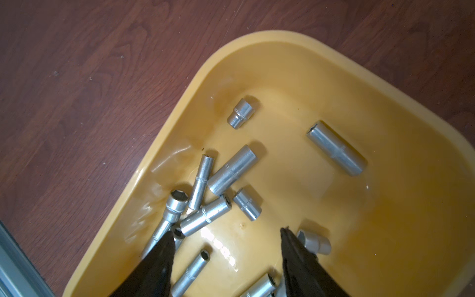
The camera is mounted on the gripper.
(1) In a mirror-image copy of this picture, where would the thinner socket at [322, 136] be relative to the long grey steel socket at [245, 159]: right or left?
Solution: Left.
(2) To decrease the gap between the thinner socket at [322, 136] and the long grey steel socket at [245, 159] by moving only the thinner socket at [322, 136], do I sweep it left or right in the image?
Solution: Left.
